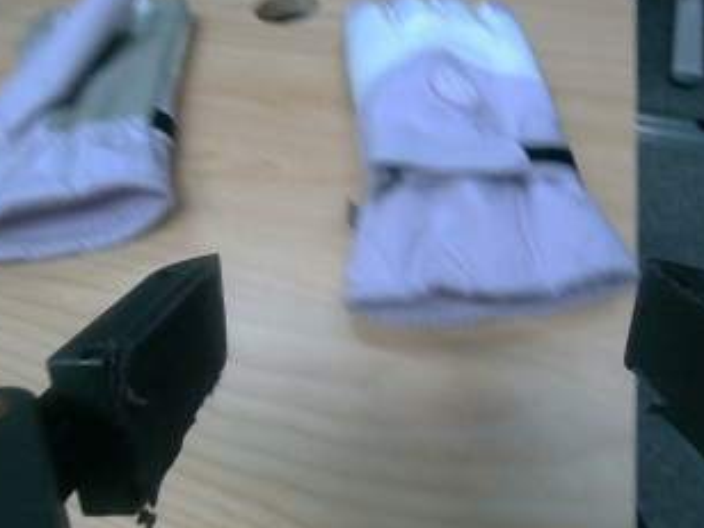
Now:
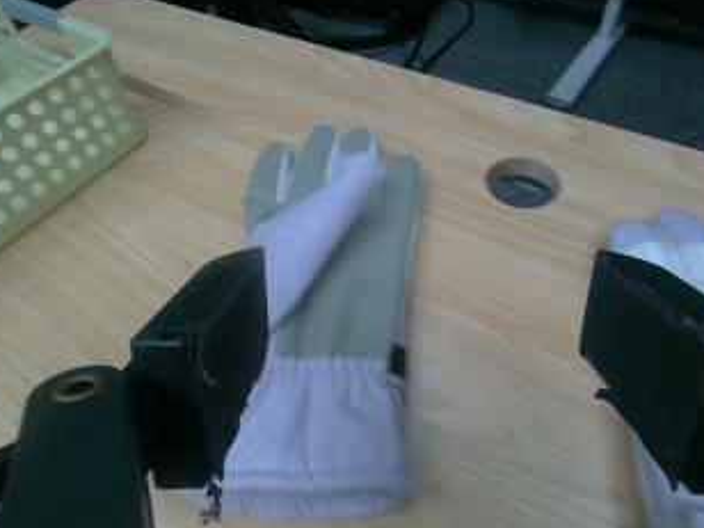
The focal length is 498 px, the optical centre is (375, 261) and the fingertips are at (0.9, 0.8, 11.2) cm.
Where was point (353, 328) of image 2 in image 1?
[116, 102]
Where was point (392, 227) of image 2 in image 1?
[156, 38]
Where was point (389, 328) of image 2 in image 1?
[149, 96]
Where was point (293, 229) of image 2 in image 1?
[52, 36]
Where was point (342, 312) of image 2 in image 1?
[107, 94]
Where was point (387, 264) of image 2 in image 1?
[150, 59]
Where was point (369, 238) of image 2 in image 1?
[136, 48]
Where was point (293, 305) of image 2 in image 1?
[61, 95]
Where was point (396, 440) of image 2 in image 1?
[157, 164]
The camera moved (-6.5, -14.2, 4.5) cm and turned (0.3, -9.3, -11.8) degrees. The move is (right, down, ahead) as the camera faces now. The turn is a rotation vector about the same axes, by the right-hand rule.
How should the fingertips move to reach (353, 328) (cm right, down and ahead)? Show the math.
Same point in image 1: (116, 102)
Lens distortion: small
Without the rotation = (116, 102) rotated by (-0.3, 9.3, 11.8) degrees = (246, 76)
Shift in y = 76 - 328 = -252 px
Pixels from centre = 76 - 261 = -185 px
Depth = (focal length * move down - pixels from centre * move ahead) / shift = (498 * (-14.2) - (-185) * 4.5) / (-252) = (-7071.6 - (-832.5)) / (-252) = -6239.1 / (-252) = 24.8 cm
Right of the camera = (x - centre x) * depth / focal length = (353 - 375) * 24.8 / 498 = -1.1 cm
Down from the camera = (y - centre y) * depth / focal length = (328 - 261) * 24.8 / 498 = 3.3 cm
Offset = (right, down, depth) - fingertips = (-1.1, 3.3, 24.8) - (0.9, 0.8, 11.2) = (-2.0, 2.5, 13.6) cm
Is that point where the fingertips would close? no
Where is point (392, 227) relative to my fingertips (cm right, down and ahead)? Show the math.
Same point in image 1: (156, 38)
Lens distortion: small
Without the rotation = (156, 38) rotated by (-0.3, 9.3, 11.8) degrees = (293, 22)
Shift in y = 22 - 227 = -205 px
Pixels from centre = 22 - 261 = -239 px
Depth = (focal length * move down - pixels from centre * move ahead) / shift = (498 * (-14.2) - (-239) * 4.5) / (-205) = (-7071.6 - (-1075.5)) / (-205) = -5996.1 / (-205) = 29.2 cm
Right of the camera = (x - centre x) * depth / focal length = (392 - 375) * 29.2 / 498 = 1.0 cm
Down from the camera = (y - centre y) * depth / focal length = (227 - 261) * 29.2 / 498 = -2.0 cm
Offset = (right, down, depth) - fingertips = (1.0, -2.0, 29.2) - (0.9, 0.8, 11.2) = (0.1, -2.8, 18.0) cm
Is that point where the fingertips would close? no
